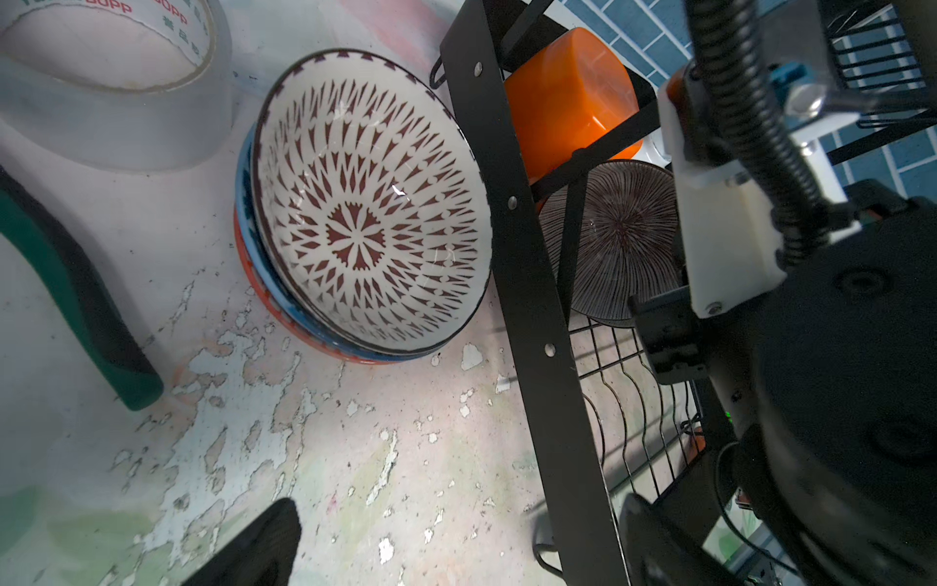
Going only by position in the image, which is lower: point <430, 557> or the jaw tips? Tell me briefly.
Point <430, 557> is lower in the image.
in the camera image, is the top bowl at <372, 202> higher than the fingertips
Yes.
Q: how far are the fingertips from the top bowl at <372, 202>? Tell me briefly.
The top bowl at <372, 202> is 14.6 cm away.
